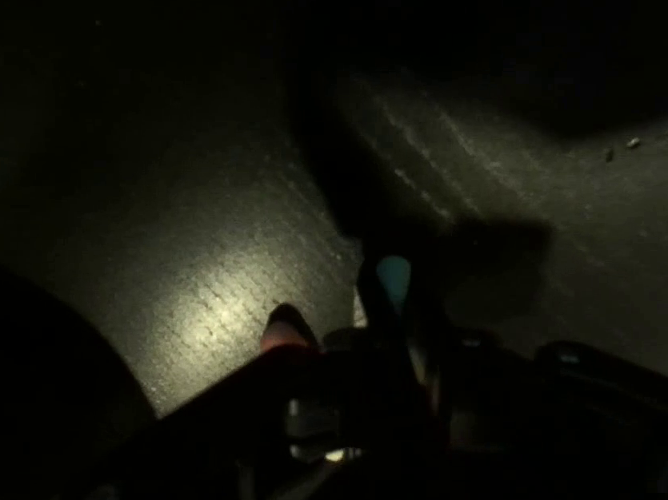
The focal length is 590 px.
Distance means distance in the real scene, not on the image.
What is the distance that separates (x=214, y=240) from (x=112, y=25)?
63mm

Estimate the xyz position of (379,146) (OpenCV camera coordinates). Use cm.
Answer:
(1.2, -2.7, 15.6)

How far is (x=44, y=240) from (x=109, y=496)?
11.2 centimetres

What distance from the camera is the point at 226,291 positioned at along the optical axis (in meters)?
0.176

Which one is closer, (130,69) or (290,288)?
(130,69)

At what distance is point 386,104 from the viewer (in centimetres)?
15.2

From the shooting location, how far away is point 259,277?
6.85 inches

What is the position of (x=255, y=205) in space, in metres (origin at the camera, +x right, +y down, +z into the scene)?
(-0.022, -0.013, 0.164)

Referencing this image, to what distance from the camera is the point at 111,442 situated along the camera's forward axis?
0.194 meters

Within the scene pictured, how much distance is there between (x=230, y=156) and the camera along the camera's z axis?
0.159 m

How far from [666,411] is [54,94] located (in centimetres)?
15.7

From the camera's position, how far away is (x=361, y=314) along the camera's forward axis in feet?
0.571

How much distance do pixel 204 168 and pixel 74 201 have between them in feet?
0.135

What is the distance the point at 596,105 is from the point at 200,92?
0.100m

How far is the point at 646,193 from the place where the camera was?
0.159 metres

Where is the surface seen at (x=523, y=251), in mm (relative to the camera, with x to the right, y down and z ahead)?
(52, 1, 167)

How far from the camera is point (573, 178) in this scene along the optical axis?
0.519ft

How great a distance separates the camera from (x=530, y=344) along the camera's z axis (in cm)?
18.0

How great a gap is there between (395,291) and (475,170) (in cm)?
3.8

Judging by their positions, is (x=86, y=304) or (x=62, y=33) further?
(x=86, y=304)
